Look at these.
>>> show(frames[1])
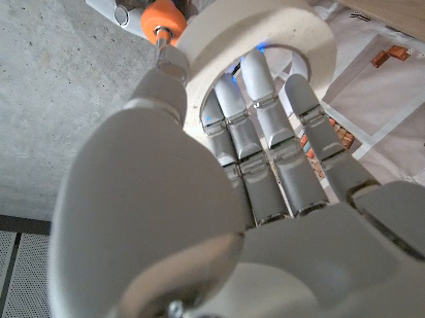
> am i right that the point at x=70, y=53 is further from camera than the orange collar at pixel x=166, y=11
yes
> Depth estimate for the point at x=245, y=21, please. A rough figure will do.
11 centimetres
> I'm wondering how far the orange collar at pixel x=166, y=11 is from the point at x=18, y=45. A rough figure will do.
90 centimetres
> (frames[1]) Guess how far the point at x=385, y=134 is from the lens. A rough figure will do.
43 centimetres
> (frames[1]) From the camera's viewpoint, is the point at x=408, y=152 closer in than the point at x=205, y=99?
no
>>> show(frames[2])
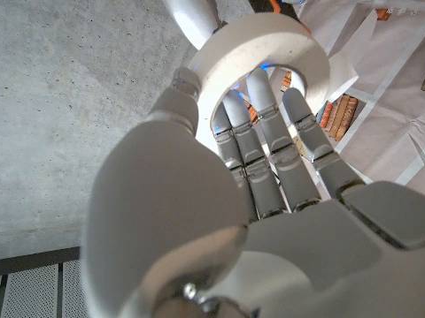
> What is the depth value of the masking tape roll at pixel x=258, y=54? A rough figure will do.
12 centimetres
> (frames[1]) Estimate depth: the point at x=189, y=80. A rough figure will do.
12 centimetres
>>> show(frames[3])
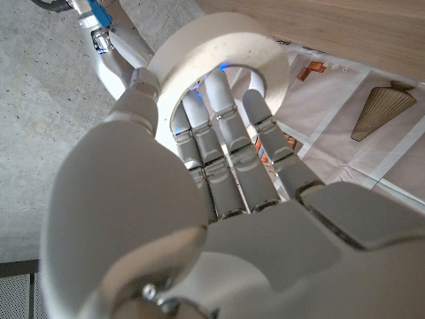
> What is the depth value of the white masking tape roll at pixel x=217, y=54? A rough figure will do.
12 centimetres
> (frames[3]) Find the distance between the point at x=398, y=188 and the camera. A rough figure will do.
41 centimetres
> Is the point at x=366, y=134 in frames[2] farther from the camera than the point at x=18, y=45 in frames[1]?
no
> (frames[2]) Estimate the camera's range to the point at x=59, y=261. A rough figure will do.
121 centimetres
